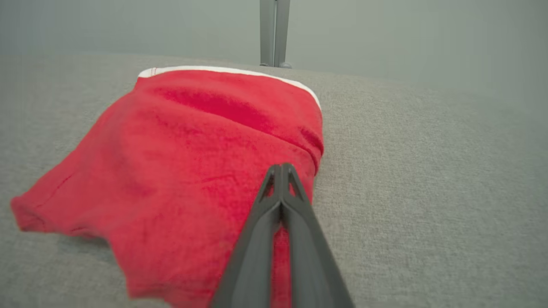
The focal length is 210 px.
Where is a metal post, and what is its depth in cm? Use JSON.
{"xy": [274, 32], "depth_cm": 56.5}
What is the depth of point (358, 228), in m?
0.139
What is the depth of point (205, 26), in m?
0.566
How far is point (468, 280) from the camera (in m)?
0.120
